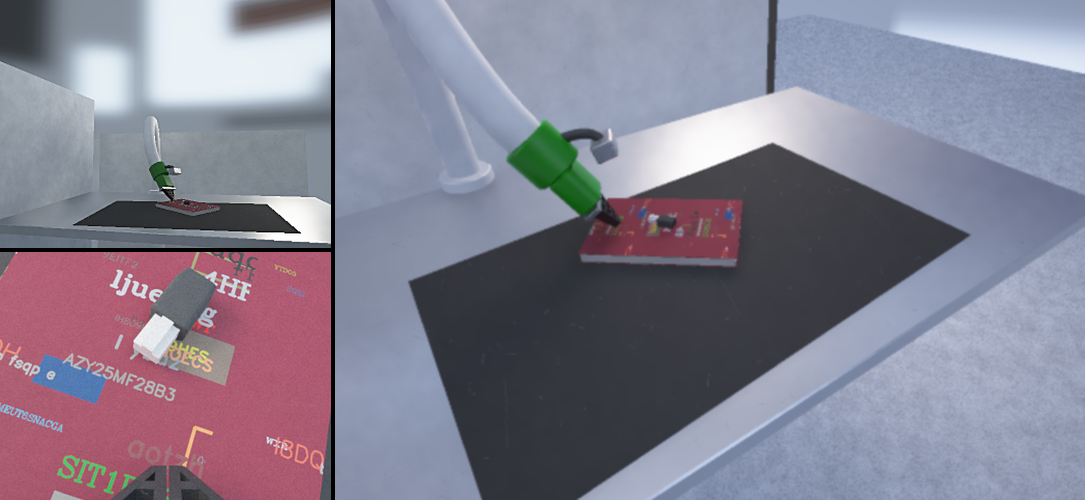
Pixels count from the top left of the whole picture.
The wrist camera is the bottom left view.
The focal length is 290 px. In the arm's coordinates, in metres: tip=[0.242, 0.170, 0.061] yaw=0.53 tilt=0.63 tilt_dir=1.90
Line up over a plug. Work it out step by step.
Plug: at (174, 313)
Spot straight below the gripper: (163, 479)
Error right in the picture ≈ 0.002 m
Error up in the picture ≈ 0.060 m
Picture right, in the arm's axes = (cos(yaw), sin(yaw)) = (cos(0.53), sin(0.53)) = (0.863, 0.506)
Picture up, in the arm's axes = (-sin(yaw), cos(yaw)) = (-0.506, 0.863)
Move = error right × picture right + error up × picture up = 0.002 × (0.863, 0.506) + 0.060 × (-0.506, 0.863) = (-0.029, 0.053) m
Target = tip + move = (0.242, 0.170) + (-0.029, 0.053) = (0.213, 0.223) m
Length of the move = √((-0.029)² + 0.053²) = 0.060 m
Already lined up (within 0.02 m)? 0.060 ≥ 0.02, so no
